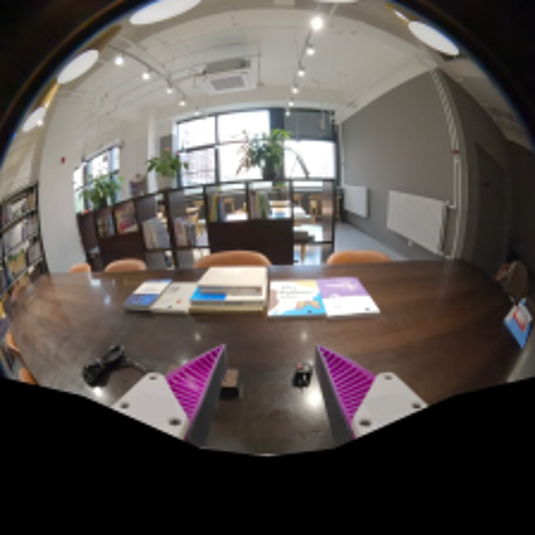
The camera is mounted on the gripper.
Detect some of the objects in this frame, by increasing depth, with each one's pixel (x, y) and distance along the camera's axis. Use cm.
- small brown box: [230, 385]; 39.9 cm
- blue white book: [220, 297]; 71.4 cm
- purple white book: [342, 297]; 74.6 cm
- thick white book: [218, 280]; 75.6 cm
- thick white book: [177, 297]; 79.5 cm
- blue white book: [149, 292]; 81.0 cm
- orange chair: [345, 256]; 113.9 cm
- orange chair: [225, 259]; 115.5 cm
- orange chair: [127, 263]; 119.0 cm
- green potted plant: [266, 151]; 170.3 cm
- green potted plant: [165, 165]; 186.0 cm
- dark wooden bookshelf: [273, 237]; 186.3 cm
- white radiator: [419, 218]; 247.0 cm
- white radiator: [354, 197]; 488.7 cm

